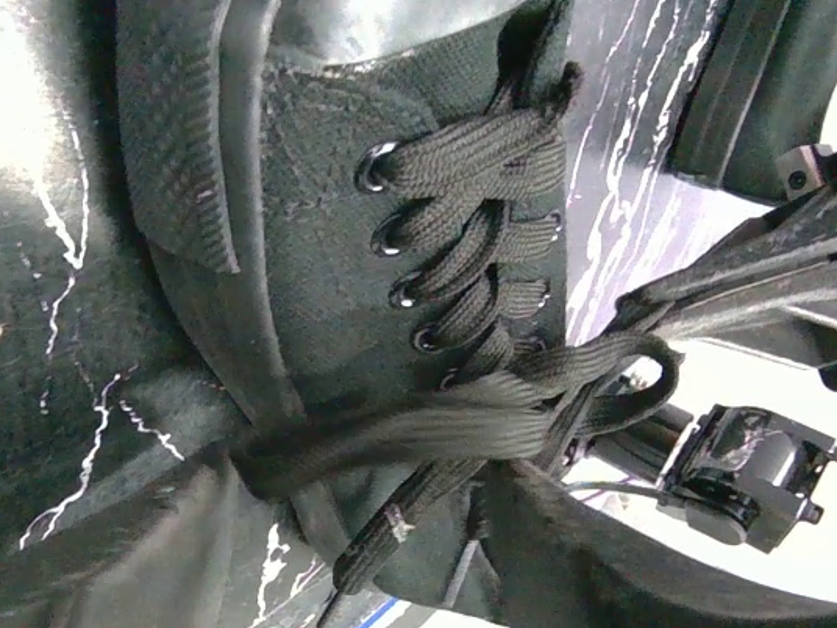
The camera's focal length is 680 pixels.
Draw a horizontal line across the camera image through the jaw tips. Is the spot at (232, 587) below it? Yes.
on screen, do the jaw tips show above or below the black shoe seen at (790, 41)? Below.
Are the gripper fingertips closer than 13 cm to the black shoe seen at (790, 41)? No.
